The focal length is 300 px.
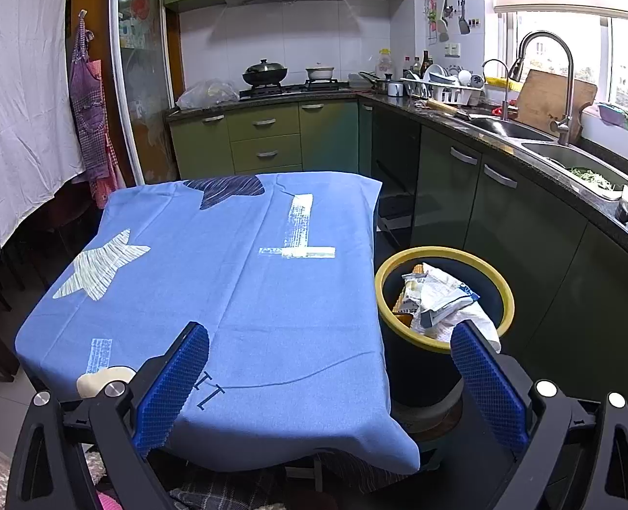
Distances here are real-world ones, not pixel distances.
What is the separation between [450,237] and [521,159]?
0.46 meters

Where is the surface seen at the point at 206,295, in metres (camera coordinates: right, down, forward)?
(-0.147, 0.056, 0.390)

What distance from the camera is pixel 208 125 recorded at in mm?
1723

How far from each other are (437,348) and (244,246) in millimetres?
329

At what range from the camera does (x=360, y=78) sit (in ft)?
6.67

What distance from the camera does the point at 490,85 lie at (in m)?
1.18

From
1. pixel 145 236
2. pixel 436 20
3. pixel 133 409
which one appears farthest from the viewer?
pixel 436 20

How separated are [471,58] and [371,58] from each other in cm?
102.8

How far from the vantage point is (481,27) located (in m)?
1.08

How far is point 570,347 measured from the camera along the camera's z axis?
0.47 m

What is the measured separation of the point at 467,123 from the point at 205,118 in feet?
5.07

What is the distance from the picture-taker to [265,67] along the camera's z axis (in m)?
1.74

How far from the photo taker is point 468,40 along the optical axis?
1.22 m

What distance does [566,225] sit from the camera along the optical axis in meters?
0.47

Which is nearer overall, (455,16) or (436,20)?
(455,16)

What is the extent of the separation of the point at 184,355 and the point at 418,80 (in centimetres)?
171.7

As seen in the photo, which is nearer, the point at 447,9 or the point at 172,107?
the point at 447,9

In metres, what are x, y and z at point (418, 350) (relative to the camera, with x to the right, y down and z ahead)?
(0.145, 0.136, 0.388)

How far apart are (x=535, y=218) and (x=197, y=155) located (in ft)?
6.27

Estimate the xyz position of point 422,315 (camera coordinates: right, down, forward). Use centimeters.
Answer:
(14.4, 8.1, 37.5)

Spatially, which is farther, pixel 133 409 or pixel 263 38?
pixel 263 38

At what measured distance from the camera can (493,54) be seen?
1138 mm

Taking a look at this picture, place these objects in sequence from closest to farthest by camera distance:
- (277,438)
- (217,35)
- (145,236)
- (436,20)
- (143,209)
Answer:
(277,438), (145,236), (143,209), (436,20), (217,35)
